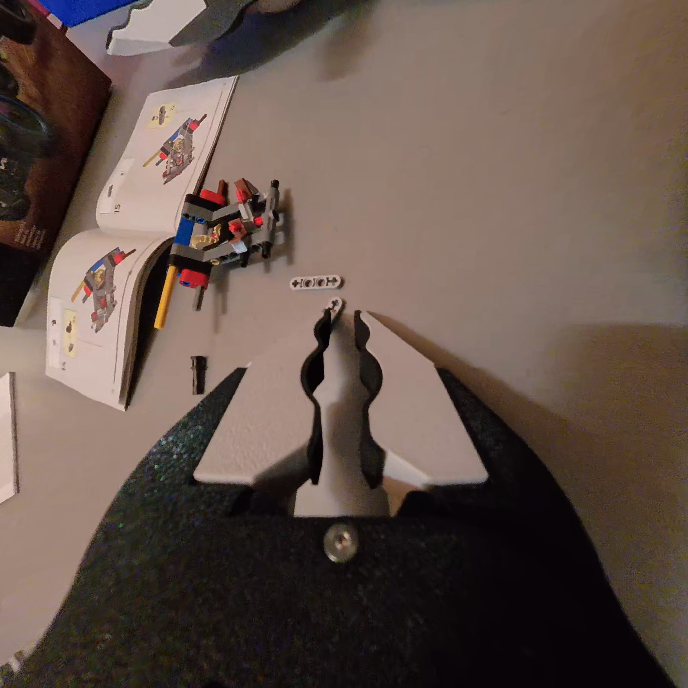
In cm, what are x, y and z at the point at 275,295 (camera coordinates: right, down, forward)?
(-4.2, -2.9, 17.6)

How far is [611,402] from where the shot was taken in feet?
0.368

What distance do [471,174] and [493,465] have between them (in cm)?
14.5

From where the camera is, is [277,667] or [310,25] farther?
[310,25]

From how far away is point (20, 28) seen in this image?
226 mm

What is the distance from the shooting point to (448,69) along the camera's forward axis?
0.165 m

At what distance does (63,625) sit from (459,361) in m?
0.136

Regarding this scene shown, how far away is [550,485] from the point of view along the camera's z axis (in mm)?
63

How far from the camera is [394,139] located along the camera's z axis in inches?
6.63

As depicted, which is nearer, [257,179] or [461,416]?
[461,416]

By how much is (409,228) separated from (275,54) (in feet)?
0.621

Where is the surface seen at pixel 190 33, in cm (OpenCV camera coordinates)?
(-10.6, -21.5, 20.0)

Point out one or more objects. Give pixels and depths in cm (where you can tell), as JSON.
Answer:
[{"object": "box", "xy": [37, 149], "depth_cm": 24.6}, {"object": "partly built model", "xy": [227, 227]}, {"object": "black pin", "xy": [197, 374], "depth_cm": 17.7}, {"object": "thin light grey beam", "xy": [316, 283], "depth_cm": 16.4}, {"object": "open instruction booklet", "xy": [111, 297], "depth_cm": 19.5}]

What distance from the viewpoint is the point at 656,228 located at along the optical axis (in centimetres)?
11.8

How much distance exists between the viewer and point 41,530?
201mm

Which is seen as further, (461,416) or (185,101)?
(185,101)

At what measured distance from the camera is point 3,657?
18.9 centimetres

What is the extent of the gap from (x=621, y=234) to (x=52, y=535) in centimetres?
36.9
